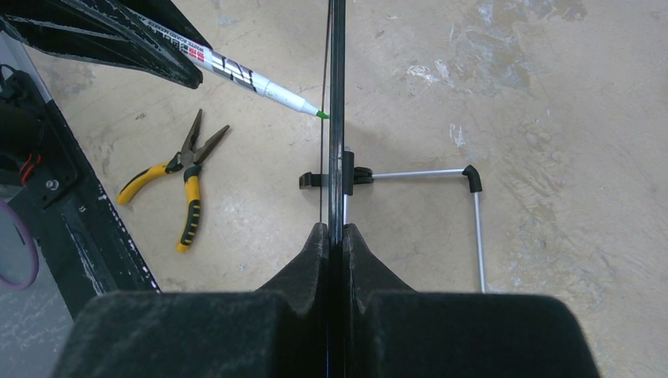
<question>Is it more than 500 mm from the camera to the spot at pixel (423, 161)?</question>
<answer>No.</answer>
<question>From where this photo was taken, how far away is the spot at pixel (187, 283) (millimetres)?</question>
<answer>About 378 mm.</answer>
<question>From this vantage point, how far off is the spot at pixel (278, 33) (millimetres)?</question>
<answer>About 392 mm.</answer>
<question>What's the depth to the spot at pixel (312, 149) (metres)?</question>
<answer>About 0.364 m.</answer>
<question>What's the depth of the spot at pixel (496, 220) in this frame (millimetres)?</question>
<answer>About 314 mm.</answer>
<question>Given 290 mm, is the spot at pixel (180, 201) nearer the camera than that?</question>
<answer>No.</answer>
